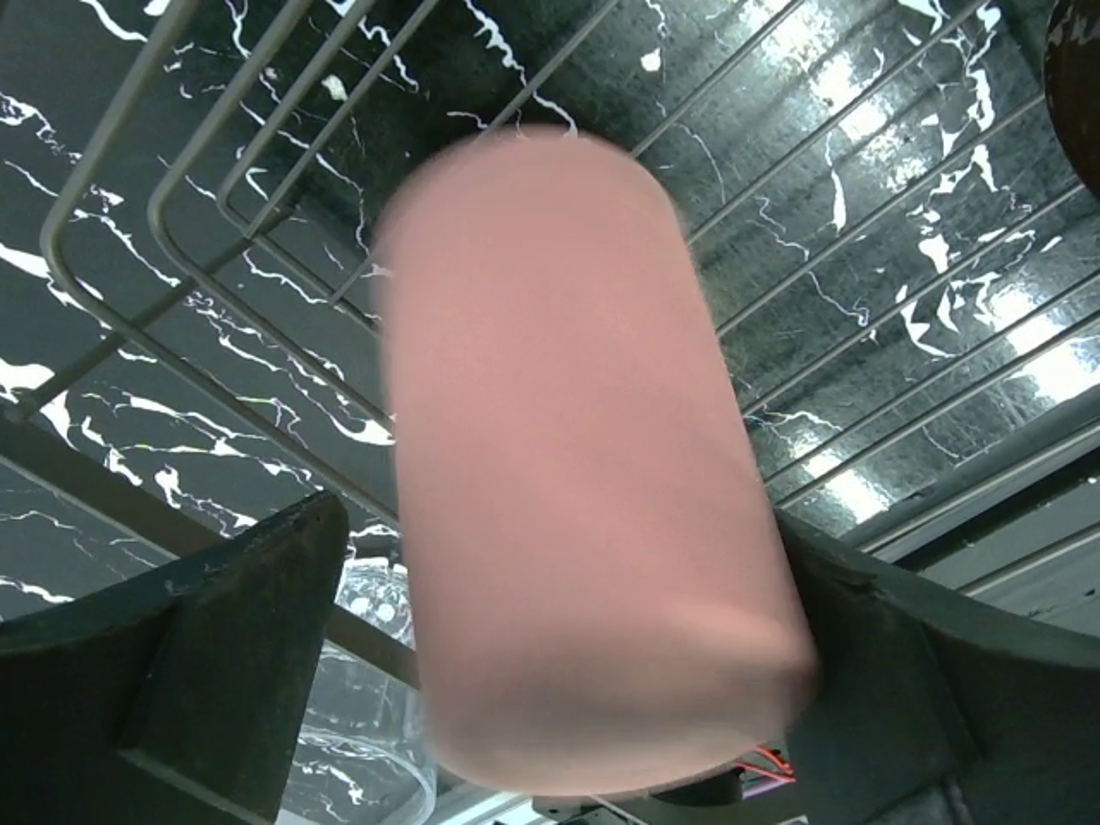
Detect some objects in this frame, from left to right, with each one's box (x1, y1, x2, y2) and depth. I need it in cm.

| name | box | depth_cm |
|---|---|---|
| metal wire dish rack | [7, 0, 1100, 684] | 25.6 |
| clear plastic cup | [277, 560, 437, 825] | 40.8 |

